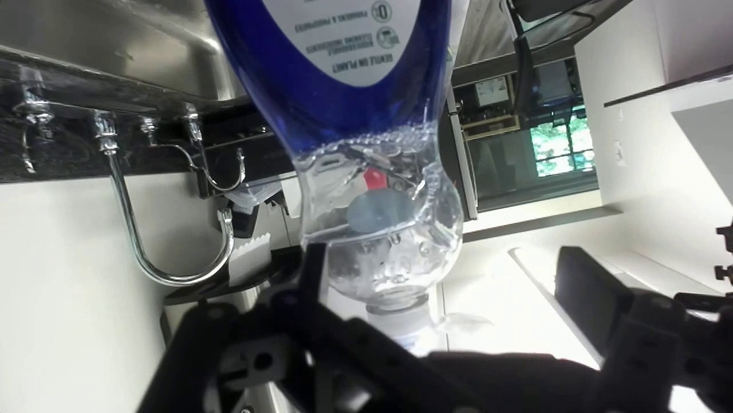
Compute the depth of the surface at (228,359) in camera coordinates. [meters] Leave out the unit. 0.095
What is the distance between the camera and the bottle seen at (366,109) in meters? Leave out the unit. 0.169
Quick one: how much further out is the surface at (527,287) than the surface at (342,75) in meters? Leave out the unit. 3.803
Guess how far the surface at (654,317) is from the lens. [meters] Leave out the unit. 0.109
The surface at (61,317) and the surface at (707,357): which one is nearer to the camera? surface at (707,357)
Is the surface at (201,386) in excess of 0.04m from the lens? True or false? true
